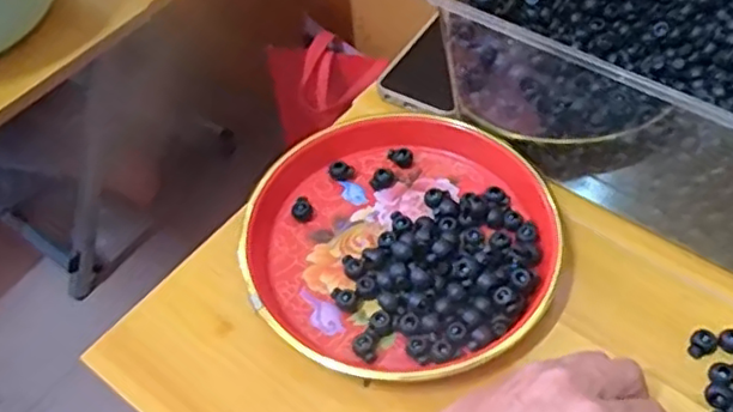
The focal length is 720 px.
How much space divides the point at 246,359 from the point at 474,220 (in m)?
0.187

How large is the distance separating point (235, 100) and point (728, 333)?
807 millimetres

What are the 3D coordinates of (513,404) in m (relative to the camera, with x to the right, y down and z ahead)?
(0.077, 0.105, 0.377)

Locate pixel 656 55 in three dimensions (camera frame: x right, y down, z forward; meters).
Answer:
(0.231, -0.120, 0.569)

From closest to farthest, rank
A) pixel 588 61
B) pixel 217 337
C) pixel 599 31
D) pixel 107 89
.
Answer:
pixel 588 61
pixel 217 337
pixel 599 31
pixel 107 89

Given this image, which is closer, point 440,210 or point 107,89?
point 440,210

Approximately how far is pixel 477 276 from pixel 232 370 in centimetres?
17.3

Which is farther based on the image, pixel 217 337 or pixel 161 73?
pixel 161 73

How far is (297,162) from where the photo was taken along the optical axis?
1.786 ft

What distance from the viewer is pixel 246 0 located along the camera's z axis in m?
1.015

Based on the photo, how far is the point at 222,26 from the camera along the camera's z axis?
1.025 metres

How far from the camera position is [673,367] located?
1.482 feet

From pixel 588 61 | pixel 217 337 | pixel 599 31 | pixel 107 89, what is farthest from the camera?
pixel 107 89

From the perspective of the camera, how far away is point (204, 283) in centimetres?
50.0

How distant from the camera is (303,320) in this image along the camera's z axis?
0.483m

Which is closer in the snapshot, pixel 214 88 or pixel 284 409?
pixel 284 409

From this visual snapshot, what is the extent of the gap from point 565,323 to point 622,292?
1.84 inches

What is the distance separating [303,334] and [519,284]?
0.147 meters

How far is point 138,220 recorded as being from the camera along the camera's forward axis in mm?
1092

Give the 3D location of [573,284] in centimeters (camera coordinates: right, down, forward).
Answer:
(14.3, 5.4, 49.4)

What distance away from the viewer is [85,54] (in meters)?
0.671

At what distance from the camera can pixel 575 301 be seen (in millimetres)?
487

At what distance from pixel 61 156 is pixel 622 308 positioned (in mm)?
793
